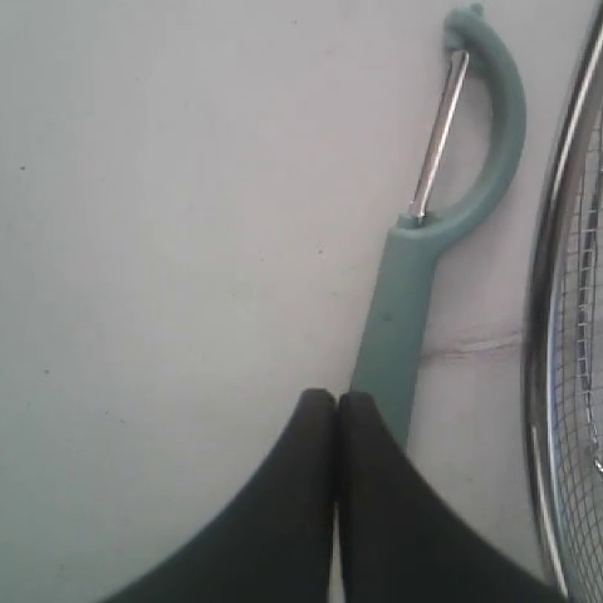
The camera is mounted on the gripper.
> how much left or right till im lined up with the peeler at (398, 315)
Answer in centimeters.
right 1.9 cm
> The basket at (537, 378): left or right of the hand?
right
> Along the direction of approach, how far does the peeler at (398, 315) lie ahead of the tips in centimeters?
around 7.6 cm
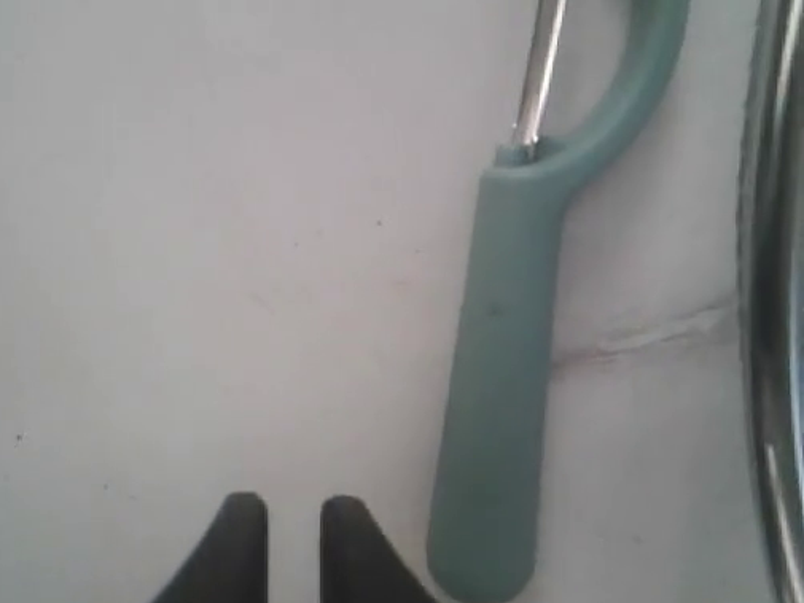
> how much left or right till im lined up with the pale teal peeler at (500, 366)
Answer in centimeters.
right 4.2 cm
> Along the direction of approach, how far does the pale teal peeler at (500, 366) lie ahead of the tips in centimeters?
around 5.0 cm
